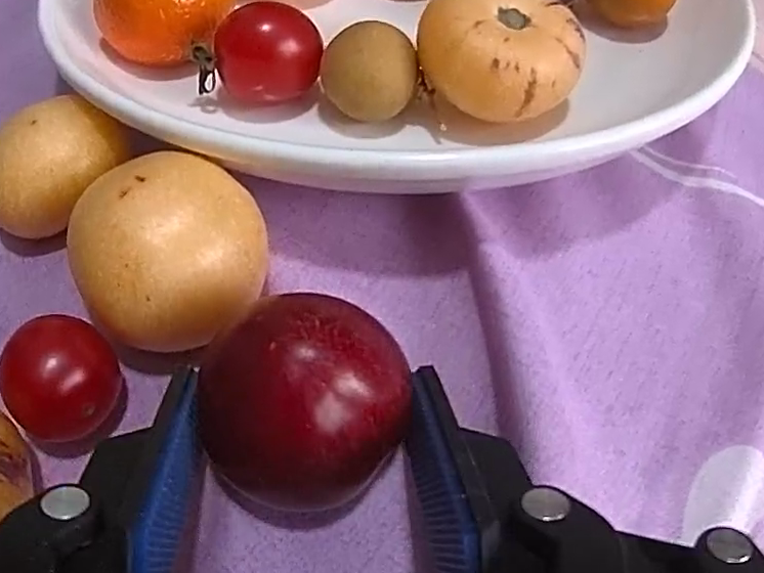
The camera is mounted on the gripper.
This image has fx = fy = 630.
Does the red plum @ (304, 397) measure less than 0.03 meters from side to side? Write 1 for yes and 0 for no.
0
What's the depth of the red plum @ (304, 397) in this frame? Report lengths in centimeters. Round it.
10 centimeters
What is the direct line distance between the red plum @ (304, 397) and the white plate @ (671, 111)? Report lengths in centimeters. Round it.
11 centimeters
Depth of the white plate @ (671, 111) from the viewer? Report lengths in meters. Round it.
0.13 meters
